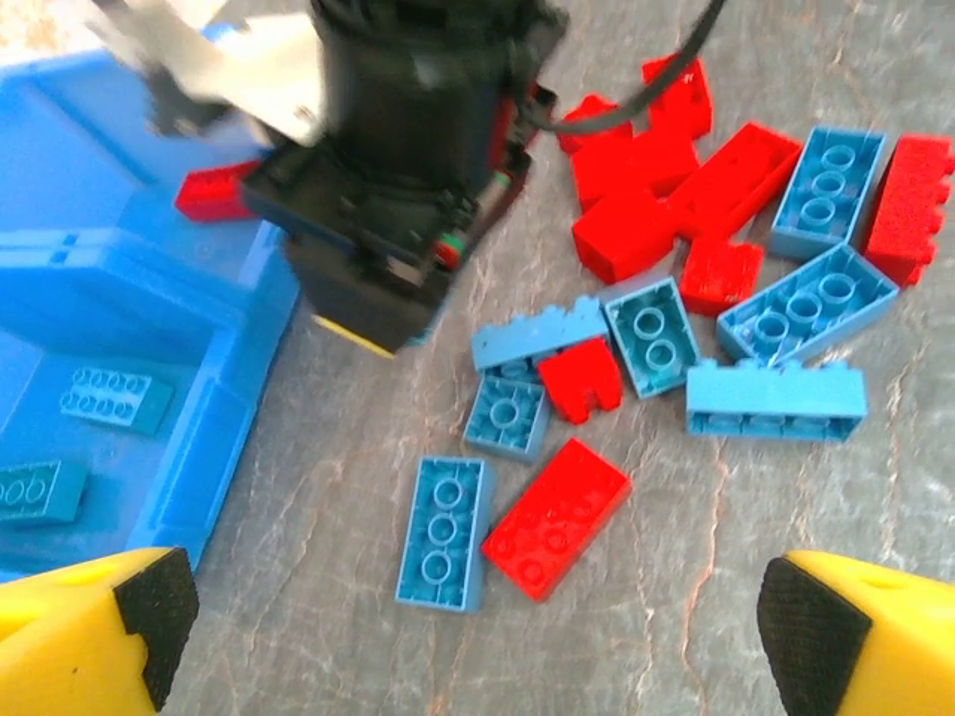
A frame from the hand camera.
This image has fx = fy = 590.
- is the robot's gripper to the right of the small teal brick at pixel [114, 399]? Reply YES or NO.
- YES.
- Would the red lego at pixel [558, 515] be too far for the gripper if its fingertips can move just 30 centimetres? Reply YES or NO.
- NO.
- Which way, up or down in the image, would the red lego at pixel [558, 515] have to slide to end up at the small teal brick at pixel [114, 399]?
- Up.
